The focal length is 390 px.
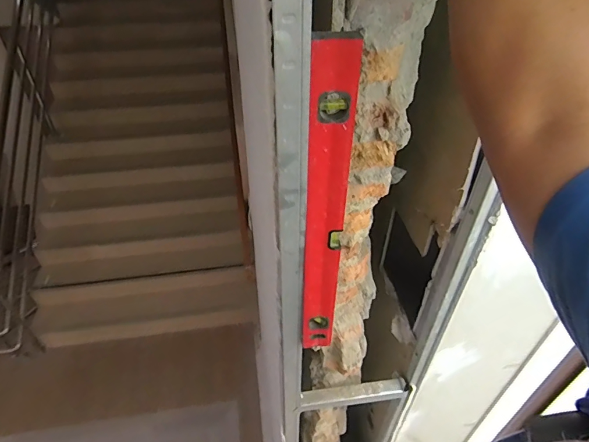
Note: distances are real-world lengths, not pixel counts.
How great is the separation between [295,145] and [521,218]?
0.276 m

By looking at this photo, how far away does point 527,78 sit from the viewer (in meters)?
0.286

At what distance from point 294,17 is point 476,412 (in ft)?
4.141

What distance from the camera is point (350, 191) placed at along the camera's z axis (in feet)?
2.114

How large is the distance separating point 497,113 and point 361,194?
352 mm

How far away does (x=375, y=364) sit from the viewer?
41.41 inches

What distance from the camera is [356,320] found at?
3.007 feet

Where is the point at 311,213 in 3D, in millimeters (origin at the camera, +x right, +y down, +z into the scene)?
(25, -12, 572)

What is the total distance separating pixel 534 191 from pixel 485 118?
6.9cm

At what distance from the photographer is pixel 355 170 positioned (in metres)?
0.611

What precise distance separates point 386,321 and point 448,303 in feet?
0.949

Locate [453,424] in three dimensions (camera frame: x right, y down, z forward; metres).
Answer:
(0.508, 0.650, 1.234)

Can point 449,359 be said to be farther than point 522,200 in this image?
Yes

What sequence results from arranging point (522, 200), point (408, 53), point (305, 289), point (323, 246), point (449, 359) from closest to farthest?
point (522, 200) < point (408, 53) < point (323, 246) < point (305, 289) < point (449, 359)

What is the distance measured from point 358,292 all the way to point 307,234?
1.049ft

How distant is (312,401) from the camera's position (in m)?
1.037

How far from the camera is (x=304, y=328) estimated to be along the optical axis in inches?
30.15

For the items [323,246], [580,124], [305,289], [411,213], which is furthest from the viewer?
[411,213]

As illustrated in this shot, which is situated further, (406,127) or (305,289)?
(305,289)

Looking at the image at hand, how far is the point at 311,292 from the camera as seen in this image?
27.67 inches

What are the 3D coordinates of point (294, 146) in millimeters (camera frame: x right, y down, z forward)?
(0, -96, 496)

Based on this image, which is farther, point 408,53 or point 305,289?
point 305,289

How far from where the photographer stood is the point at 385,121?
569 mm
